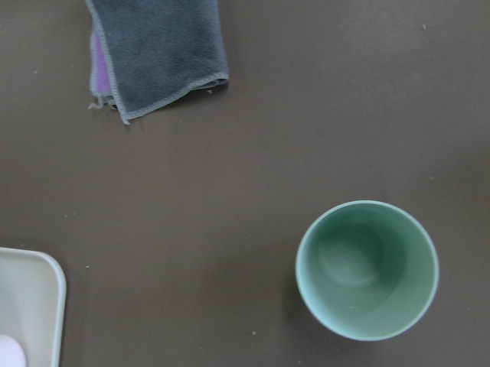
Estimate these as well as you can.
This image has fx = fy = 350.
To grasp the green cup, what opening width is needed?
7.8 cm.

